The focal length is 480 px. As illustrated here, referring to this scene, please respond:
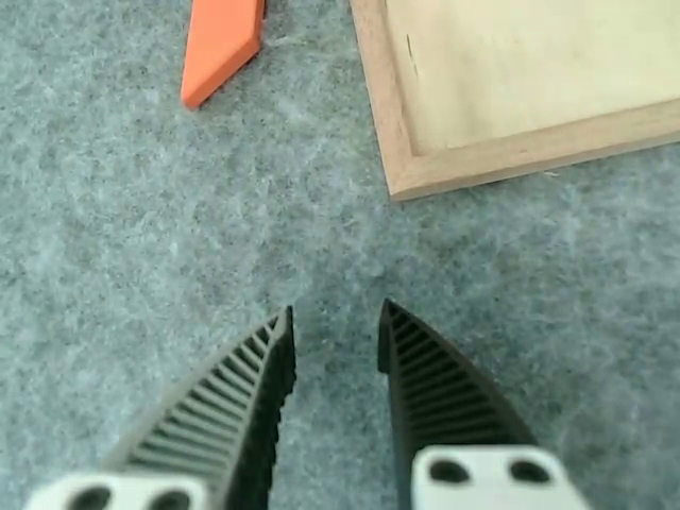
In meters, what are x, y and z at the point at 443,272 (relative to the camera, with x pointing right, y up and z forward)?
(0.032, -0.005, 0.146)

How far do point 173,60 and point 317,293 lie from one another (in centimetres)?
10.5

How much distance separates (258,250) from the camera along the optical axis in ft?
0.52

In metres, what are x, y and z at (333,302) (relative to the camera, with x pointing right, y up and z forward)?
(-0.002, -0.015, 0.150)

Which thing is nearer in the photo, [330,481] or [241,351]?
[241,351]

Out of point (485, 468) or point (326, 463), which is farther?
point (326, 463)

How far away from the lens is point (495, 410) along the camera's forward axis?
0.09 metres

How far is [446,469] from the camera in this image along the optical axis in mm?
74

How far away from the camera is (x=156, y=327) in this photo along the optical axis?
0.520 ft

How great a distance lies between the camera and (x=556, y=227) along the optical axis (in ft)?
0.47

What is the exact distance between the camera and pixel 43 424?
0.519 feet

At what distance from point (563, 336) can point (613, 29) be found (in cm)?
9.6

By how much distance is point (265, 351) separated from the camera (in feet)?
0.36

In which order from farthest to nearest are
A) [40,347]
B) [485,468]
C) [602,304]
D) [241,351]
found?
[40,347] > [602,304] > [241,351] > [485,468]

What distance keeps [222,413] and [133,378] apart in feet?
0.26

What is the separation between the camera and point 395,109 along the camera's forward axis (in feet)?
0.50

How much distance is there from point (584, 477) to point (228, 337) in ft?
0.36

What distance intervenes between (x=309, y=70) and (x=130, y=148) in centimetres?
7.1

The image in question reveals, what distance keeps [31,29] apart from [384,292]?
0.18m

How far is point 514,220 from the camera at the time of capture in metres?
0.14

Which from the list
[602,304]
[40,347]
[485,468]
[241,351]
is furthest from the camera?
[40,347]

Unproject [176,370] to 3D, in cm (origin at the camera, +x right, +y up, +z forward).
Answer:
(-5.2, -3.7, 15.4)
